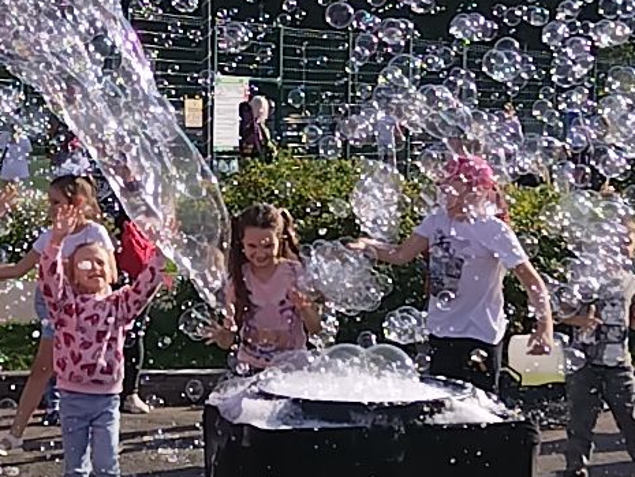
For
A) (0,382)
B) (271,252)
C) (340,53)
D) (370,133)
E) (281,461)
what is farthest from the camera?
(340,53)

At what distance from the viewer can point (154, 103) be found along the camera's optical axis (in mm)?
7902

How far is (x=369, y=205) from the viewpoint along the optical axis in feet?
28.1

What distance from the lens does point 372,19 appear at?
7.92 meters

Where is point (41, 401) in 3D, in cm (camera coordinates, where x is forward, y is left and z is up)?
(914, 143, -84)

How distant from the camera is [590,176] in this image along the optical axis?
892cm

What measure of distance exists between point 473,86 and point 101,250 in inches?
92.3

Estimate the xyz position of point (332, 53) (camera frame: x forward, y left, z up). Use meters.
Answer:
(20.75, -0.17, 2.18)

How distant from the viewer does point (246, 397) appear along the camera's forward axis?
554cm

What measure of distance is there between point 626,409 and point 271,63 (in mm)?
16735

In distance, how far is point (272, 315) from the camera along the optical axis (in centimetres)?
694

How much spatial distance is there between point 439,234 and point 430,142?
2.33ft

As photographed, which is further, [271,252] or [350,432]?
[271,252]

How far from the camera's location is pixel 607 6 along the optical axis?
7.97 meters

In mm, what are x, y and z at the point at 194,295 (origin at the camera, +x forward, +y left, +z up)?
(10554, 737, -340)

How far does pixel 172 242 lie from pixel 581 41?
2.07 m

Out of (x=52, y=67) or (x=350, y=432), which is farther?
(x=52, y=67)

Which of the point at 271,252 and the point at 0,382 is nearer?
the point at 271,252

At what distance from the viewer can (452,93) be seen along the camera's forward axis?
8.21 metres

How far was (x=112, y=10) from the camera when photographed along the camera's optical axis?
7.86 meters

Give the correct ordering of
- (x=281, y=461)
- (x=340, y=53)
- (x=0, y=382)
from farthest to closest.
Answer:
1. (x=340, y=53)
2. (x=0, y=382)
3. (x=281, y=461)

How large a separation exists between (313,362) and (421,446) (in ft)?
3.83

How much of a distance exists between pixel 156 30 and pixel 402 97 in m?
4.94
